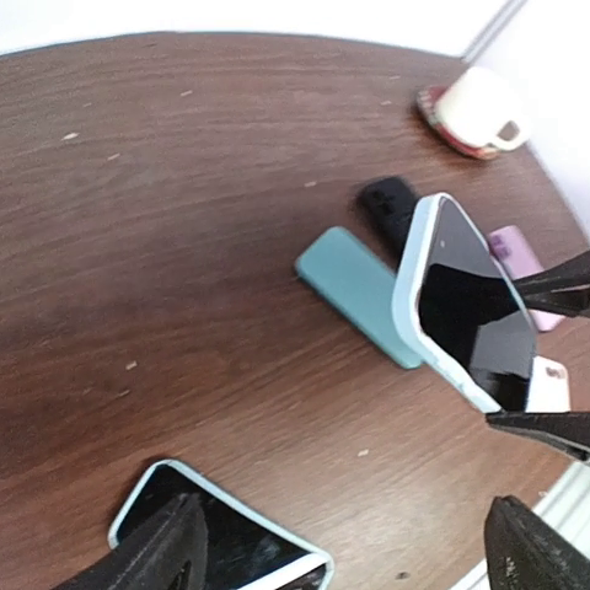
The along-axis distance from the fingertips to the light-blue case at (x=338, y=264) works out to 0.301 metres.
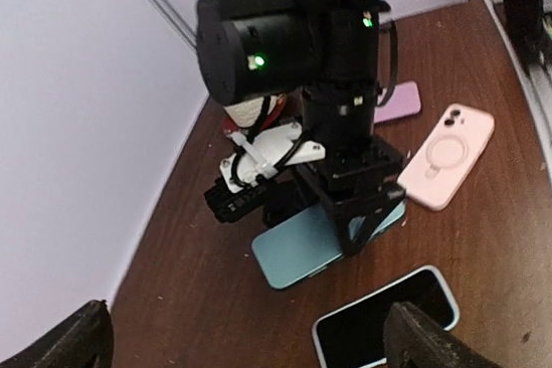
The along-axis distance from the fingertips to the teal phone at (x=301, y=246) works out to 0.180 metres.
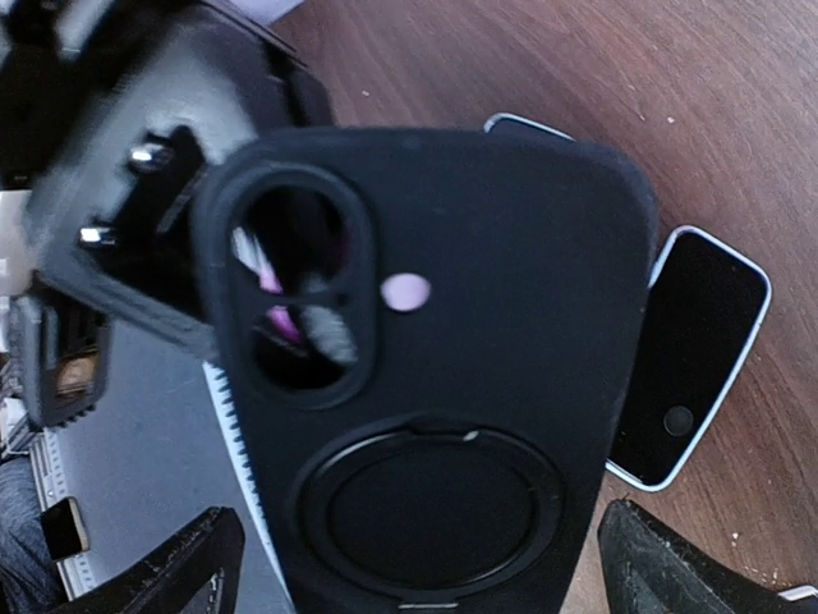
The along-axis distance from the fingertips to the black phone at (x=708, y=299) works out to 0.137 metres.
